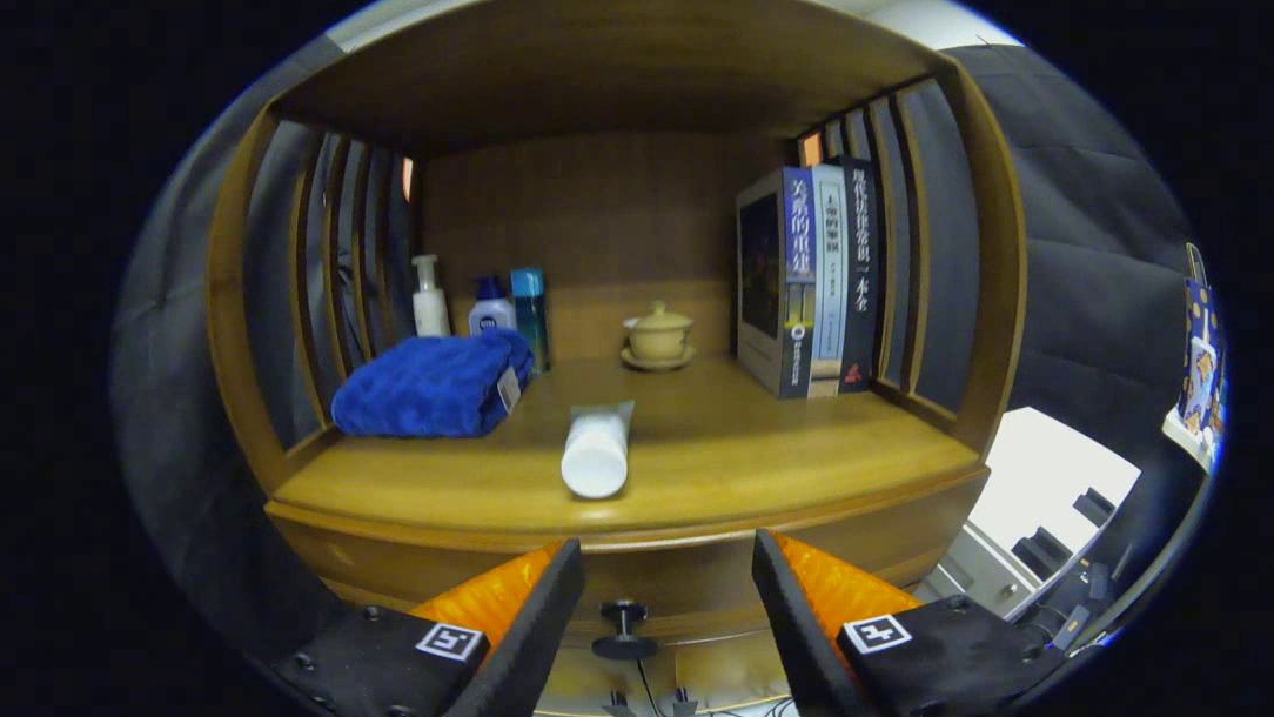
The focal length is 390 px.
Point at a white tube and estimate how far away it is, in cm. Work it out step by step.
Pixel: (596, 449)
Edges: (565, 445), (628, 451)
Size in pixels = sqrt((628 - 565)^2 + (451 - 445)^2) = 63 px
Real size ≈ 3.6 cm
Distance = focal length * real size / size in pixels = 390 * 3.6 / 63 = 22.3 cm
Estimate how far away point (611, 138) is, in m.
0.425
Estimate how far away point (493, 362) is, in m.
0.341
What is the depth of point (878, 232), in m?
0.305
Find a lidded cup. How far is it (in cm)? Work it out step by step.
Pixel: (658, 335)
Edges: (625, 337), (689, 337)
Size in pixels = 689 - 625 = 64 px
Real size ≈ 7.6 cm
Distance = focal length * real size / size in pixels = 390 * 7.6 / 64 = 46.3 cm
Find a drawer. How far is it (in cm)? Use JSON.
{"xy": [674, 594], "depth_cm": 20.0}
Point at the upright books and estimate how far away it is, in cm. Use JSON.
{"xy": [810, 281], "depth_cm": 31.7}
